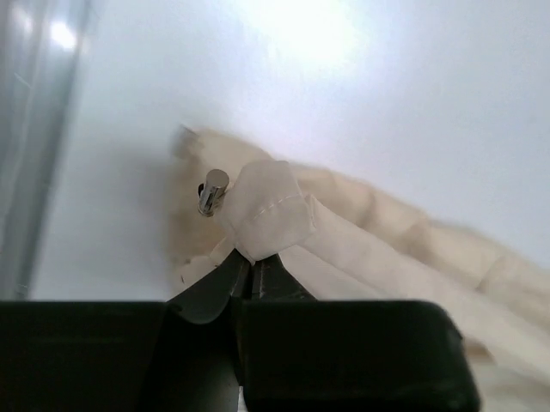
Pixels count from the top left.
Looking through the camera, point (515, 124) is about 32.1 cm away.
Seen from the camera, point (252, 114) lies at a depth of 27.8 cm.
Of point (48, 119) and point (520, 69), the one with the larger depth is point (520, 69).
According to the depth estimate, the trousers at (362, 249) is 29.6 cm from the camera.
